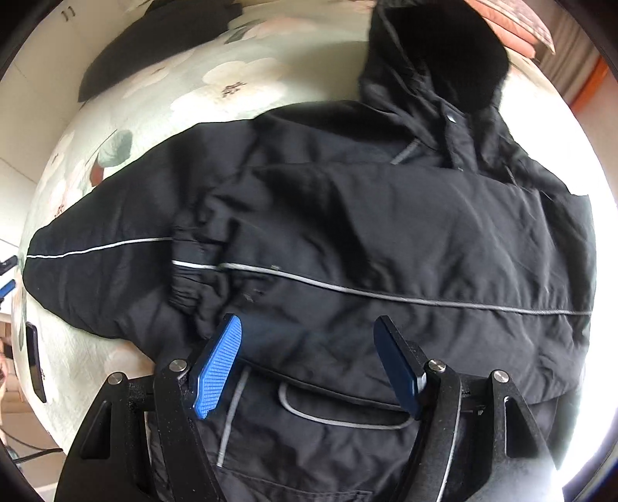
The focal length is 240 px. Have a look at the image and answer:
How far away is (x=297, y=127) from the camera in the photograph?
21.7cm

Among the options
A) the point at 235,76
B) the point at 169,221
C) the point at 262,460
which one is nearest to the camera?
the point at 262,460

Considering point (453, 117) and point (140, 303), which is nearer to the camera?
point (140, 303)

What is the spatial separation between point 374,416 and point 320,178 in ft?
0.639

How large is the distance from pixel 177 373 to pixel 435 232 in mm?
192

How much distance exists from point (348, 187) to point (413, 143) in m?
0.106

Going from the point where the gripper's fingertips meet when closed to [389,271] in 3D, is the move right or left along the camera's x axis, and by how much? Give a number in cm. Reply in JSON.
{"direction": "right", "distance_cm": 5.9}

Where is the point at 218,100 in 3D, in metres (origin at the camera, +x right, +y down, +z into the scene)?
(-0.139, -0.240, 0.286)

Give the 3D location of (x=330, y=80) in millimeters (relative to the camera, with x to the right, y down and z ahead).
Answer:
(31, -263, 281)

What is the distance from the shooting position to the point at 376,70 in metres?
0.225

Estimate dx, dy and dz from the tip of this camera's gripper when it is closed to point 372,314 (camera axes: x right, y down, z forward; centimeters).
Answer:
(4.6, 0.6, 4.1)

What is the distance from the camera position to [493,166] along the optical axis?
0.203 meters

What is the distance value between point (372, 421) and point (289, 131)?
0.276 metres

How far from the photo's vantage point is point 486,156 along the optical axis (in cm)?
20.4

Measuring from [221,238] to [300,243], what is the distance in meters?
0.063

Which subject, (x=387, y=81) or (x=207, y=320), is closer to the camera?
(x=207, y=320)

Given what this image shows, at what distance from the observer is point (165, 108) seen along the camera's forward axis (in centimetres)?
29.9

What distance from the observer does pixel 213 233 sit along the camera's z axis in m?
0.179

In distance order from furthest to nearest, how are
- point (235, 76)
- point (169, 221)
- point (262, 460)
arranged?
point (235, 76) → point (169, 221) → point (262, 460)

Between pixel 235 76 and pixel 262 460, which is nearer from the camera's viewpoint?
pixel 262 460

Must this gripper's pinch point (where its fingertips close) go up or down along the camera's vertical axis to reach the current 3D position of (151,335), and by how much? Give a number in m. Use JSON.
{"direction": "down", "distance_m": 0.028}

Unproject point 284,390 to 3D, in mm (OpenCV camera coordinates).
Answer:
(-19, 104, 166)

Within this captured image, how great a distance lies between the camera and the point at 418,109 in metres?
0.208

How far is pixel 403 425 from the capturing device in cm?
15.1

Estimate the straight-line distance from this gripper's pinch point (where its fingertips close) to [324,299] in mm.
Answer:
48

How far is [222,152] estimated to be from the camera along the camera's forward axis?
0.680 feet

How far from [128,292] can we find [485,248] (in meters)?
0.325
